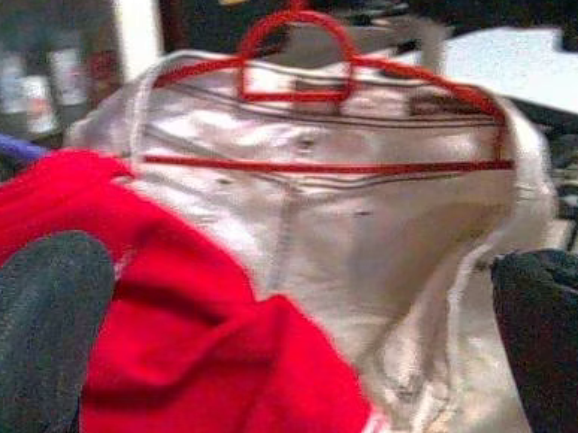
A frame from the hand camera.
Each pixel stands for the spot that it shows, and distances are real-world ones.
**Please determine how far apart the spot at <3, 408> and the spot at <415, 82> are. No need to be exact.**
About 34 cm.

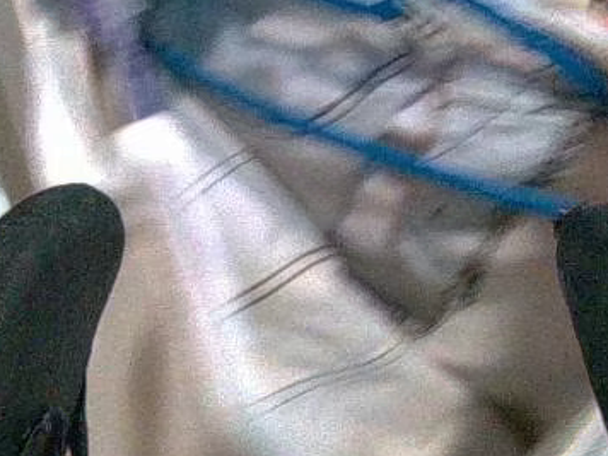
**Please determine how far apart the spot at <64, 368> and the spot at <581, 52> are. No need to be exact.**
About 20 cm.

